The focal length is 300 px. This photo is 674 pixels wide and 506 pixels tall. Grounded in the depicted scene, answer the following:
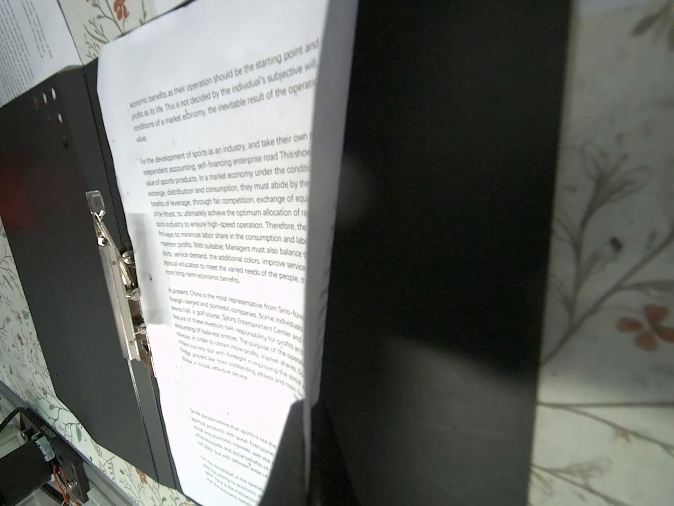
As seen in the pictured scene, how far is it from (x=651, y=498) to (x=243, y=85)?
0.607 feet

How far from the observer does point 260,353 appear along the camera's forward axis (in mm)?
154

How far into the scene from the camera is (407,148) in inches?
3.98

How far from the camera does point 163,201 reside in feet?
0.523

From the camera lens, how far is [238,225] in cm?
14.0

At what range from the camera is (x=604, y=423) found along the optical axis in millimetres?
97

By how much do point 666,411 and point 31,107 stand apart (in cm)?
36.3

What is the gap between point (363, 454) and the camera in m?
0.142

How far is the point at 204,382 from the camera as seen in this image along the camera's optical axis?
184 mm

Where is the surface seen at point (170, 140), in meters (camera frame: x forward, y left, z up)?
(0.145, 0.085, 0.054)

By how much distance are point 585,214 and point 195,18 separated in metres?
0.156

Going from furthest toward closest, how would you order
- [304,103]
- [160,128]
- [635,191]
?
1. [160,128]
2. [304,103]
3. [635,191]

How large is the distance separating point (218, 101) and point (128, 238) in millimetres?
115

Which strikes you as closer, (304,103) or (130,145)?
(304,103)

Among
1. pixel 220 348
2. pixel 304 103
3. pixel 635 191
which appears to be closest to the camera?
pixel 635 191

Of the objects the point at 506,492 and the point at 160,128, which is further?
the point at 160,128

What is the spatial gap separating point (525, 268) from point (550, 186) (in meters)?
0.023

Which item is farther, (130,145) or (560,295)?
(130,145)

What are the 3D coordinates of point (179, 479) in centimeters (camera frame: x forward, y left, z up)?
(23.2, 12.7, -17.0)

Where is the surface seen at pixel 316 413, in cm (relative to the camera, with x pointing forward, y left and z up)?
(8.6, 0.6, -4.3)

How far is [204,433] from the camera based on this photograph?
0.649 ft

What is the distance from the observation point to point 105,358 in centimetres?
24.4

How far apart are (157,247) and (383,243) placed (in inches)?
5.45
